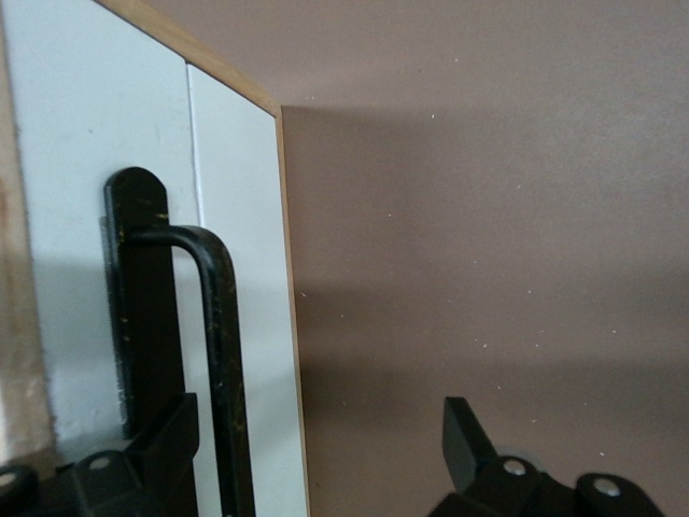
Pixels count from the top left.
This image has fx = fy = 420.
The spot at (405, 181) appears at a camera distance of 28.3cm.
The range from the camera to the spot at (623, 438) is 26.3cm.
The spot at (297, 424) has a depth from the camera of 30.0cm.
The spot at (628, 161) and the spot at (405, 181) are 13.5cm apart.
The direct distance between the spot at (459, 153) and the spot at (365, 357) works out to 15.4cm.
